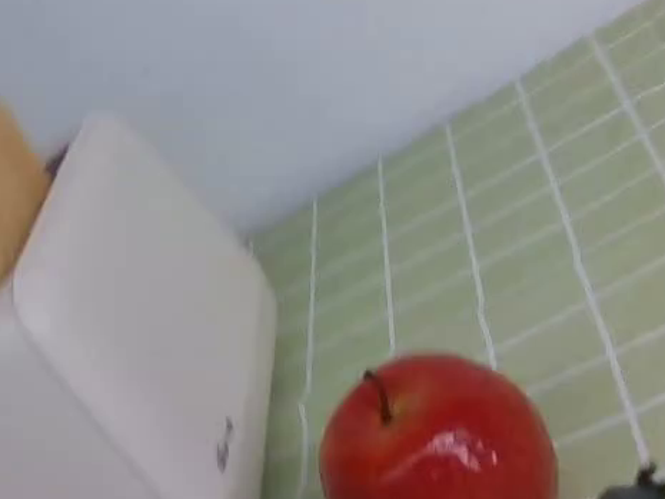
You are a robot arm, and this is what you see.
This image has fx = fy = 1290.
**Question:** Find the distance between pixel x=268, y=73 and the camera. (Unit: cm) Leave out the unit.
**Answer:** 81.0

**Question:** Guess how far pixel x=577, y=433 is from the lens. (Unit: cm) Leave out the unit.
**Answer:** 49.8

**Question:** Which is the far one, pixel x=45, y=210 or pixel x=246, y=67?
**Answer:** pixel x=246, y=67

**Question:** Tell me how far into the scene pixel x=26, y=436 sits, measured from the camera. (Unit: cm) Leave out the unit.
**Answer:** 48.4

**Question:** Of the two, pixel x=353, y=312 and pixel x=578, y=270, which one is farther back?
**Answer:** pixel x=353, y=312

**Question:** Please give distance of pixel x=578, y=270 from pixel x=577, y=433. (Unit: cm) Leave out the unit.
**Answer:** 10.8

